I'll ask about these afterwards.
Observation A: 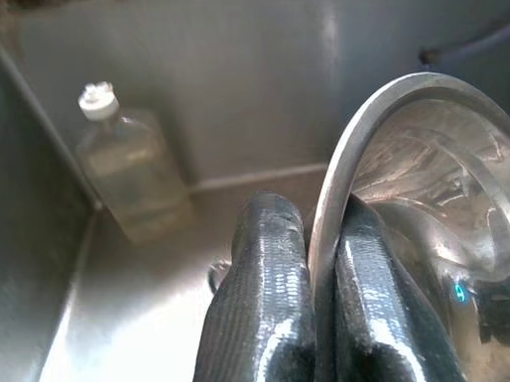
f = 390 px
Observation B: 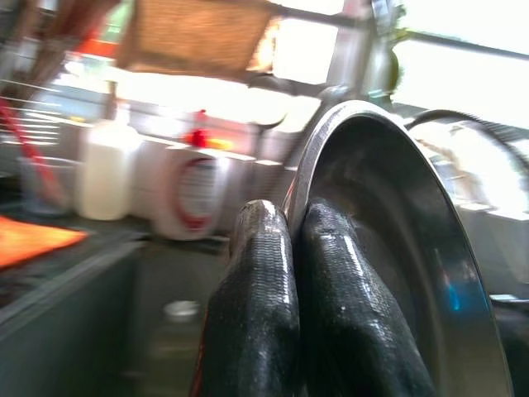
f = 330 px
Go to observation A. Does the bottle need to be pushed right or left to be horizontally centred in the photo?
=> Right.
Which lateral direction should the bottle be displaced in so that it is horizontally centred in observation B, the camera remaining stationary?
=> Right.
